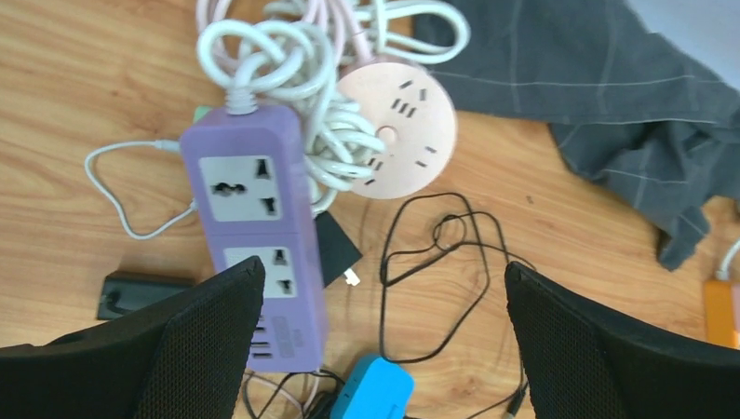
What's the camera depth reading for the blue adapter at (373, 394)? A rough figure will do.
The blue adapter at (373, 394) appears at a camera distance of 30 cm.
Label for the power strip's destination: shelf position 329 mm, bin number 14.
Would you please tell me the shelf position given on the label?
The shelf position on the label is 329 mm.
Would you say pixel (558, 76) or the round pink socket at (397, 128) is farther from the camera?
Looking at pixel (558, 76) and the round pink socket at (397, 128), the one further back is pixel (558, 76).
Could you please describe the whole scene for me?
A purple power strip with a coiled white cord lies on a wooden surface, next to a round pale pink socket unit. Around them are a tangled black cable, a blue block-like object, a small black object and a dark grey cloth. Two dark gripper fingers reach in from the bottom corners.
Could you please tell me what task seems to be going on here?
Picking up or sorting electrical items
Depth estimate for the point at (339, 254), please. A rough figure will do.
The distance between the camera and the point at (339, 254) comes out to 29 cm.
